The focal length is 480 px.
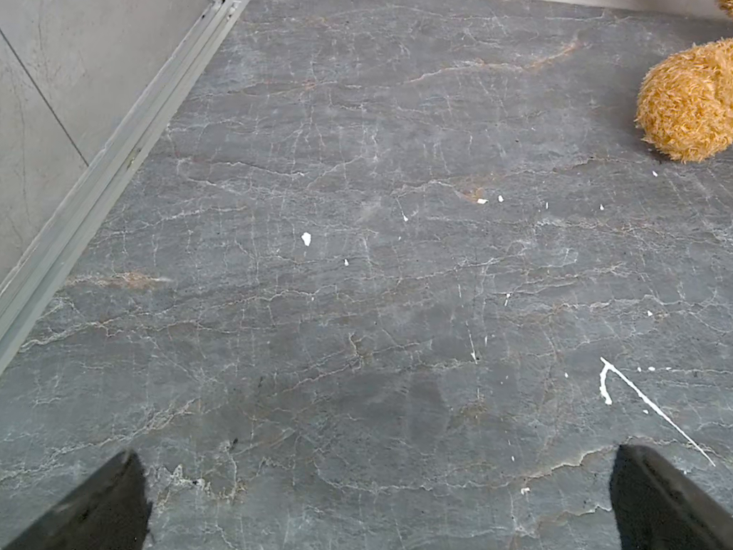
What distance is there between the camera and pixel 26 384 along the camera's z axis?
28.9cm

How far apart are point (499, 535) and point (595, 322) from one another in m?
0.126

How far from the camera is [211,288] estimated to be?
31.5cm

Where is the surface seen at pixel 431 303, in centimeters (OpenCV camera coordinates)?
(4.1, 1.5, 30.2)

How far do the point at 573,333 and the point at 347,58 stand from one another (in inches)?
11.80

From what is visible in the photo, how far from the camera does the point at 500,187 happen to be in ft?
1.135

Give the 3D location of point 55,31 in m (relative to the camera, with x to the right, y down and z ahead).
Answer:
(-0.246, -0.181, 0.367)

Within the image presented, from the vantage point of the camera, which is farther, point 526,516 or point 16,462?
point 16,462

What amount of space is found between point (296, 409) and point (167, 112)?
10.66 inches

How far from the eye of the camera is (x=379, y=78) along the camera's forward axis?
41.4 centimetres

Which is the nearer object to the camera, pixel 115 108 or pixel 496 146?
pixel 496 146

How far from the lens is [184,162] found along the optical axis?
0.372m

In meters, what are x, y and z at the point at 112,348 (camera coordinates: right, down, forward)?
(-0.151, 0.039, 0.298)

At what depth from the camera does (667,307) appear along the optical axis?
29.2 centimetres

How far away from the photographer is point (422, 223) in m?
0.333

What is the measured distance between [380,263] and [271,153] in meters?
0.130

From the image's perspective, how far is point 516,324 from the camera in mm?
292

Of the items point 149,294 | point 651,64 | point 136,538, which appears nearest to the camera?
point 136,538

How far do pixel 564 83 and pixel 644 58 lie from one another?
89 millimetres

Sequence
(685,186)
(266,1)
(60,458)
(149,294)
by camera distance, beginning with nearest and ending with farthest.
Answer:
(60,458) → (149,294) → (685,186) → (266,1)

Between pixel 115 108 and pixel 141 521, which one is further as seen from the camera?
pixel 115 108

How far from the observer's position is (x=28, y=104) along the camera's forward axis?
1.180 ft

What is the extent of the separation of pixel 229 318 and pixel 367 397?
98 mm
